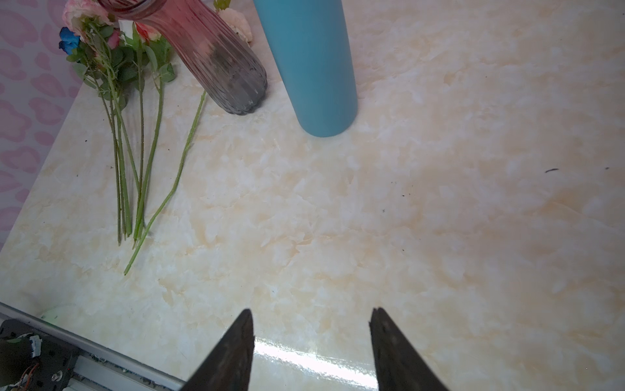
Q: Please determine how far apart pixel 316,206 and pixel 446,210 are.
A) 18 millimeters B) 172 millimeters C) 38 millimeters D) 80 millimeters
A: B)
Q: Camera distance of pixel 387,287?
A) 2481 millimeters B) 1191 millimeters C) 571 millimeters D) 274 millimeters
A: D)
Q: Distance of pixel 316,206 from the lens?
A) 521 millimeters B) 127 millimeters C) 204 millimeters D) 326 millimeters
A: D)
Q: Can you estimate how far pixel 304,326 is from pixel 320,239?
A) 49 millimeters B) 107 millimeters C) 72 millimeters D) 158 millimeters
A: B)
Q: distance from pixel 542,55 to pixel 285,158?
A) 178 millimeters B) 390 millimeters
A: B)
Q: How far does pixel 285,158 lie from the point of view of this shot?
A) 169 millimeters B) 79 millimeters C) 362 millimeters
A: C)
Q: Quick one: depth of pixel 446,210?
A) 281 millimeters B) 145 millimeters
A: A)
